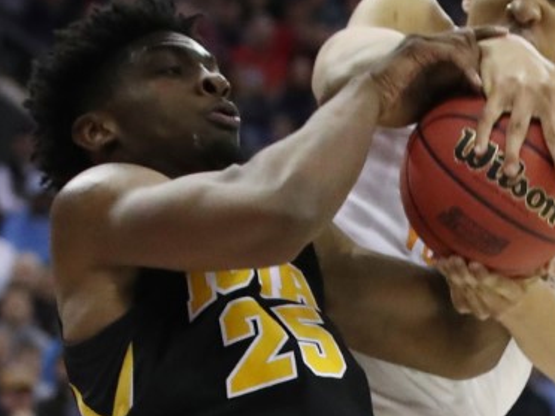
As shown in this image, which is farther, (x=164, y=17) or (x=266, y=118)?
(x=266, y=118)

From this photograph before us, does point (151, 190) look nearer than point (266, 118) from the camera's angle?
Yes

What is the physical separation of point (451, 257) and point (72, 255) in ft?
2.54

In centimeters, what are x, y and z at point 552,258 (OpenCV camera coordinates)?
(52, 10, 673)

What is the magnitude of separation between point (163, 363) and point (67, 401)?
1118 cm

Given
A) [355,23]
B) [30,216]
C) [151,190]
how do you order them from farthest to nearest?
[30,216]
[355,23]
[151,190]

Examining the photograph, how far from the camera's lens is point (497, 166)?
643 centimetres

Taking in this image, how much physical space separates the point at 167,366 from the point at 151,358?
55 millimetres

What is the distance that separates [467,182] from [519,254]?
0.19 m

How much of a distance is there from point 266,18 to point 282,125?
3.05m

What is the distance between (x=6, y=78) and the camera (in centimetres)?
2549

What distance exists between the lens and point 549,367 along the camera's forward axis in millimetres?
7040

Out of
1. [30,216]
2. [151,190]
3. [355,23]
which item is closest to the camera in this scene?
[151,190]

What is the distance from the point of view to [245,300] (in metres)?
6.40

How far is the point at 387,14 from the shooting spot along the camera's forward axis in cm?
790

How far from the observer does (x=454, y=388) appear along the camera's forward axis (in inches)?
299

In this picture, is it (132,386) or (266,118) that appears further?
(266,118)

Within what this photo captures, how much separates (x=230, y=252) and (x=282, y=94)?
1896cm

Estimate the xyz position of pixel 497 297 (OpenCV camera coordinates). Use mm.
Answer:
(414, 169, 6681)

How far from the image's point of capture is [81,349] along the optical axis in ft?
21.0

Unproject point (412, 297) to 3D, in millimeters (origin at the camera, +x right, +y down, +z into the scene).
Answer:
(273, 181, 7190)

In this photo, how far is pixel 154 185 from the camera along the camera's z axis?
6225 mm

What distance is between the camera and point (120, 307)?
6.37 metres
